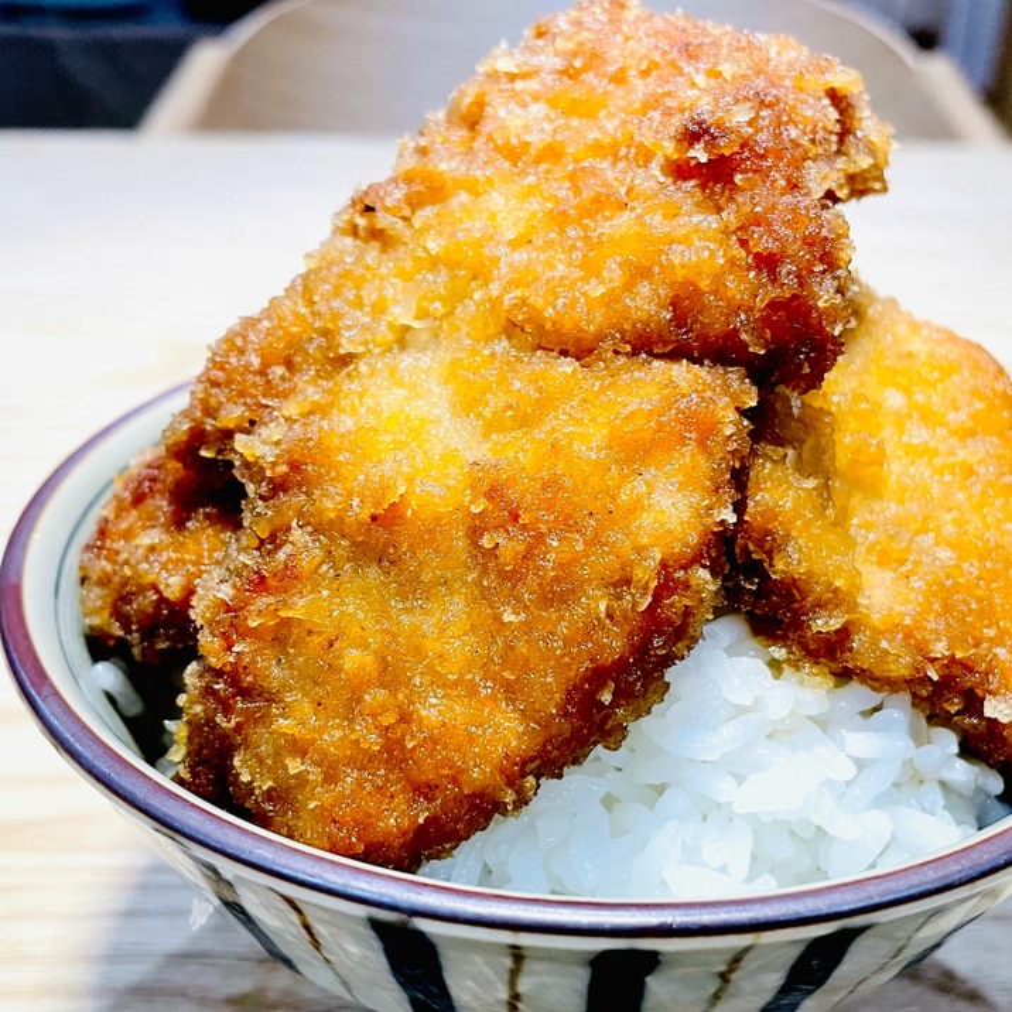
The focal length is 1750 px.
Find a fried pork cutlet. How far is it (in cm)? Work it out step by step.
Pixel: (455, 588)
Edges: (209, 796), (727, 372)
Apparent size = sqrt((727 - 209)^2 + (796 - 372)^2) = 669 px
Real size ≈ 7.5 cm
Depth = focal length * real size / apparent size = 1750 * 7.5 / 669 = 19.6 cm
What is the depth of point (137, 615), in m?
0.220
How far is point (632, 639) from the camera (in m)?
0.194
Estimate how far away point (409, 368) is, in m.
0.207
